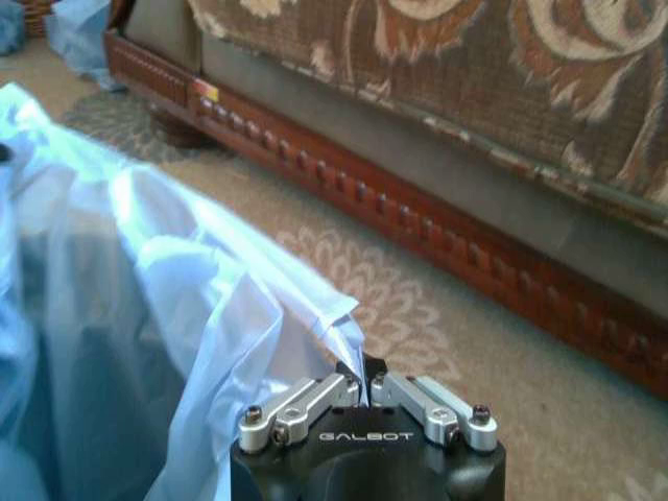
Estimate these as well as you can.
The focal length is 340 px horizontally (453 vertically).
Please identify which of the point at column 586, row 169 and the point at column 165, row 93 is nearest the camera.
The point at column 586, row 169.
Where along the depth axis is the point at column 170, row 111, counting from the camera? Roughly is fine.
About 72 centimetres.
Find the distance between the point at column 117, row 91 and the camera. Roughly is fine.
About 92 centimetres.
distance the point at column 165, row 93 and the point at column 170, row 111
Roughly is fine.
About 3 centimetres.
